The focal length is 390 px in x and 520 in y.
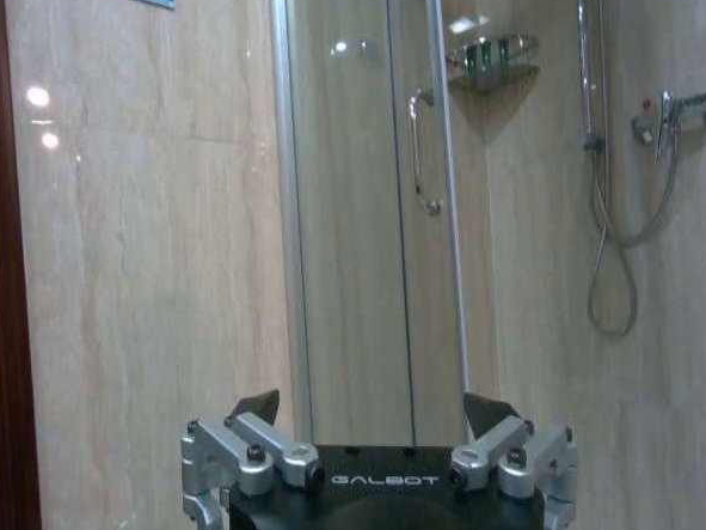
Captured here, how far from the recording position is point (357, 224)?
30.51 inches

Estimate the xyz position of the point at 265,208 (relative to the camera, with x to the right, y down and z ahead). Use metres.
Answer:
(-0.202, -0.097, 0.896)

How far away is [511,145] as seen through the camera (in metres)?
1.338

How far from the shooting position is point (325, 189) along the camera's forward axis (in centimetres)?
86.6

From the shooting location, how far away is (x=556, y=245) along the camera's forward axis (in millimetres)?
1237

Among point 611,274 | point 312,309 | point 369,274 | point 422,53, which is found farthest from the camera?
point 611,274

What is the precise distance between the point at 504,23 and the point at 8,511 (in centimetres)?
158.9

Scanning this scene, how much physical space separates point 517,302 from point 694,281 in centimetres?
47.2

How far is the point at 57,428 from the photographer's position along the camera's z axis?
2.201ft

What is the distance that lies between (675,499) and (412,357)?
2.982ft

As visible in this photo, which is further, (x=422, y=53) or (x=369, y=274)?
(x=369, y=274)

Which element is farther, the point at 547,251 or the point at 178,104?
the point at 547,251

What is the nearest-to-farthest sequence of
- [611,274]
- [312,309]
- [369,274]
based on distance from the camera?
[369,274]
[312,309]
[611,274]

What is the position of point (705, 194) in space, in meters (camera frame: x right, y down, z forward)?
(0.867, -0.130, 0.959)

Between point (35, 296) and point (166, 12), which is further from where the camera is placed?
point (166, 12)

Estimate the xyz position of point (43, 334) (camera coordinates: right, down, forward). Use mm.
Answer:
(-537, 90, 666)

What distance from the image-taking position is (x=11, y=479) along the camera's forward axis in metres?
0.628

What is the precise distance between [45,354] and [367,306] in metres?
0.571

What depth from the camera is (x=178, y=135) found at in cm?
79.6

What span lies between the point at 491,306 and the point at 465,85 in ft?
1.910

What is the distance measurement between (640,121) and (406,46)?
0.792m

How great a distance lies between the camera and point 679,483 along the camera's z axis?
1.017 meters

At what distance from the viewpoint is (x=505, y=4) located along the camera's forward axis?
1334 mm
